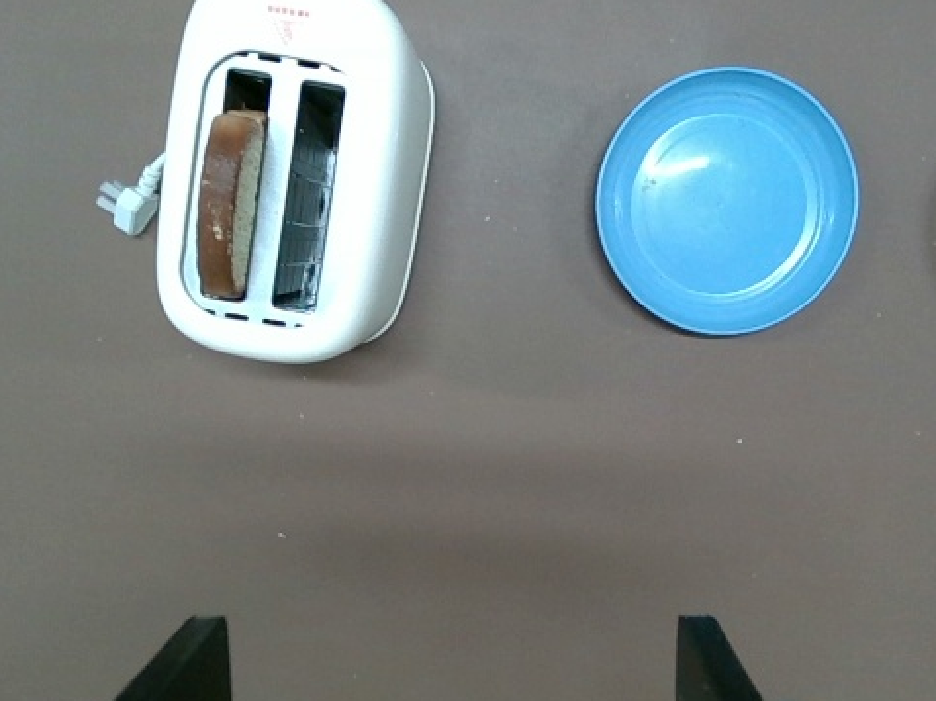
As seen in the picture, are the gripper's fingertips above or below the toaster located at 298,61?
Below
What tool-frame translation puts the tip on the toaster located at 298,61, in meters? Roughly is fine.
Left by 0.11 meters; up by 0.20 meters; forward by 0.28 meters
